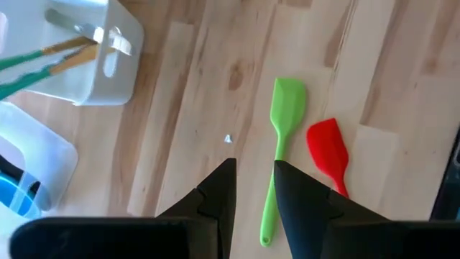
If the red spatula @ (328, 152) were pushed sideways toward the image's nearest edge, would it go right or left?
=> Right
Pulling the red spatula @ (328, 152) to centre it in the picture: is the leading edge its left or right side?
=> Left
